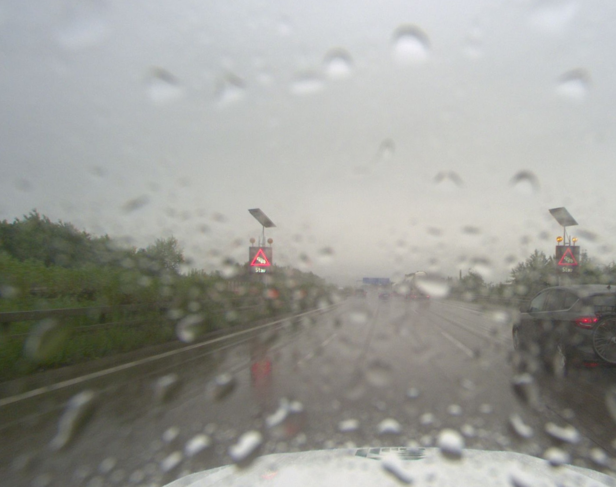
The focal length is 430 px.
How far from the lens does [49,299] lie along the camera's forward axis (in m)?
11.6

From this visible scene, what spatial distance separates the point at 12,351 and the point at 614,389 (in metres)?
9.77

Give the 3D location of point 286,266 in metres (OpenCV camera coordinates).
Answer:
(-1.15, 1.51, 28.03)

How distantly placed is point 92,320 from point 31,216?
39.0 metres

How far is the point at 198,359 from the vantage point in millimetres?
14984

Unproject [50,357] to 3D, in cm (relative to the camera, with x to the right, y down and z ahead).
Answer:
(-481, 221, 909)

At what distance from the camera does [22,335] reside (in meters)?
8.73

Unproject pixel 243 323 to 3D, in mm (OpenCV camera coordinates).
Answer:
(-2674, 3601, 19680)

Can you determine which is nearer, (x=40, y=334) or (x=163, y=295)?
(x=40, y=334)

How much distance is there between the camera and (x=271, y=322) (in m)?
20.7

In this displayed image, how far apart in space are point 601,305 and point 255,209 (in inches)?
954

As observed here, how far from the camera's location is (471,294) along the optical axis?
156ft

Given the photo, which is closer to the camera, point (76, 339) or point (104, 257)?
point (76, 339)

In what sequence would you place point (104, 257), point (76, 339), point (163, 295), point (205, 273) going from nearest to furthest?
point (76, 339), point (163, 295), point (205, 273), point (104, 257)

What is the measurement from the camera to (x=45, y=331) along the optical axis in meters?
9.12

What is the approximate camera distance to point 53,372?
8.90 metres

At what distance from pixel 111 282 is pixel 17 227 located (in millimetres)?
29314

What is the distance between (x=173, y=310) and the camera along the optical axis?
1494 cm

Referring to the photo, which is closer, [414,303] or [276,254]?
[276,254]

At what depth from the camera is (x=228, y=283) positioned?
2437 centimetres

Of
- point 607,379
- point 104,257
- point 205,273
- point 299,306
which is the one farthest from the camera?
point 104,257

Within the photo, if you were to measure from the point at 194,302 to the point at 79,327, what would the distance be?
15.0 feet

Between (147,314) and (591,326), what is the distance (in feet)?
37.2
